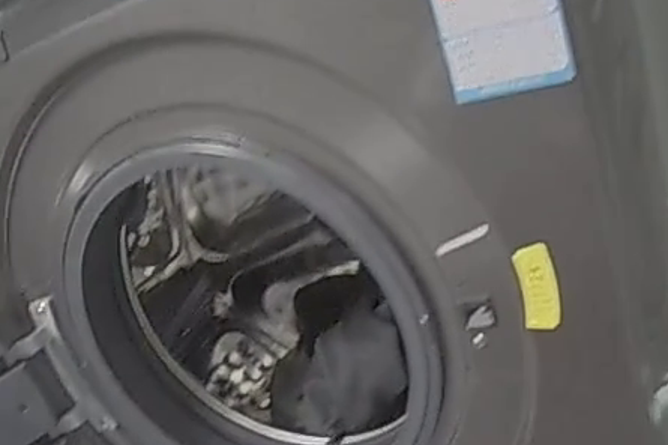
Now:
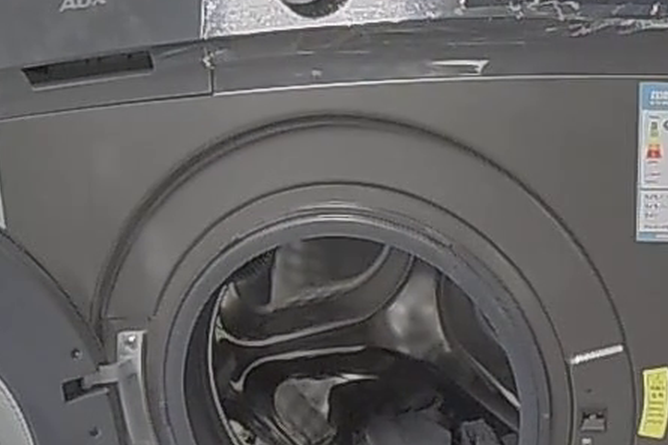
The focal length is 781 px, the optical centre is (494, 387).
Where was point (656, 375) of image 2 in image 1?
[530, 255]
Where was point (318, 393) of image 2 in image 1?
[286, 298]
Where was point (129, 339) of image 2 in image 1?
[39, 308]
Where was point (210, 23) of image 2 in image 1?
out of view
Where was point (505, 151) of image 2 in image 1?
[288, 34]
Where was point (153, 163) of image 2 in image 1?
out of view
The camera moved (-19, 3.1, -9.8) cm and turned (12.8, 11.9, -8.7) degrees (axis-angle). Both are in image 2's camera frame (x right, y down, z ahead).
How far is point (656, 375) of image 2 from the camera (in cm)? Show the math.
In image 1: (530, 255)
Lens distortion: small
Corrected for the turn = (530, 255) rotated by (-12.8, -11.9, 8.7) degrees = (374, 425)
Parallax in x = 374 - 656 = -282 px
Pixels from centre = 374 - 494 = -120 px
Depth = (focal length * move right - pixels from centre * move ahead) / parallax = (781 * (-19) - (-120) * (-9.8)) / (-282) = (-14839 - 1176) / (-282) = -16015 / (-282) = 56.8 cm
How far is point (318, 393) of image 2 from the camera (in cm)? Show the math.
In image 1: (286, 298)
Lens distortion: small
Corrected for the turn = (286, 298) rotated by (-12.8, -11.9, 8.7) degrees = (105, 427)
Parallax in x = 105 - 318 = -213 px
Pixels from centre = 105 - 494 = -389 px
Depth = (focal length * move right - pixels from centre * move ahead) / parallax = (781 * (-19) - (-389) * (-9.8)) / (-213) = (-14839 - 3812.2) / (-213) = -18651.2 / (-213) = 87.6 cm
